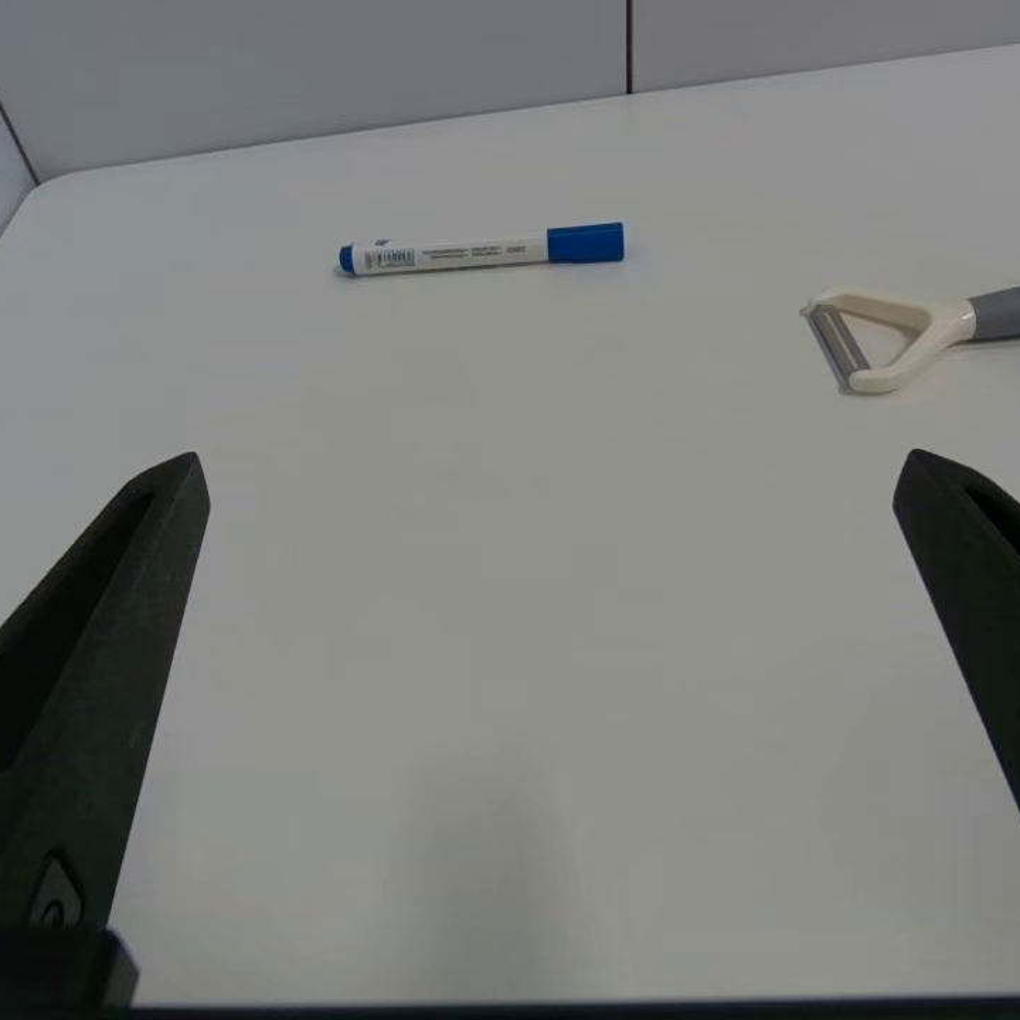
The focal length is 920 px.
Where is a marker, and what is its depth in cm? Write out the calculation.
Pixel: (591, 242)
Endpoints: (338, 258), (623, 241)
Size in the image = √((623 − 338)² + (258 − 241)²) = 286 px
True size ≈ 14.6 cm
Distance from the camera = focal length × true size / size in the image = 920 × 14.6 / 286 = 47.0 cm
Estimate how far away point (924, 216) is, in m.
0.462
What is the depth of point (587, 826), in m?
0.262
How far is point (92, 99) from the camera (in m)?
0.588
